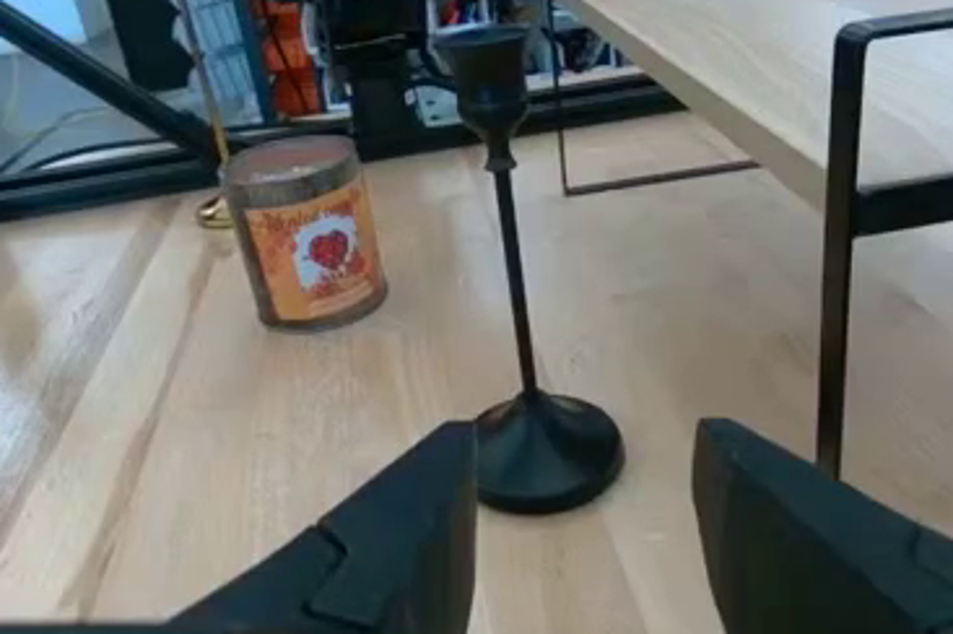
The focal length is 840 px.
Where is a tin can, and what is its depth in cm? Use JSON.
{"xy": [299, 201], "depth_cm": 42.7}
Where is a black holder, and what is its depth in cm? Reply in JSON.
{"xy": [546, 437], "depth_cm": 32.4}
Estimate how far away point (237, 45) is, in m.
2.766
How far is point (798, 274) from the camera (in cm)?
45.2
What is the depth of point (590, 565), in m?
0.288
